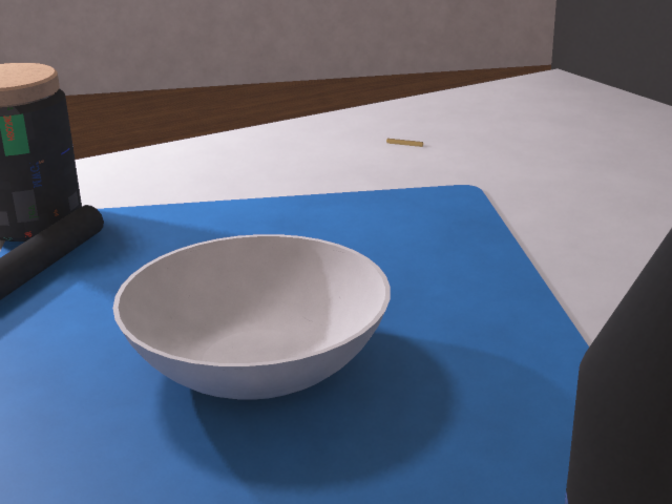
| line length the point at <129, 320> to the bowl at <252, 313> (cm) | 9.4 |
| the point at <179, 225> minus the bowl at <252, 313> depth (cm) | 15.4 |
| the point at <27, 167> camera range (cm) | 73.7 |
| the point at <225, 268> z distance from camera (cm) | 64.1 |
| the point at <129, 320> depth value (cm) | 56.9 |
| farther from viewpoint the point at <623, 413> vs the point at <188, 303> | point at <188, 303> |
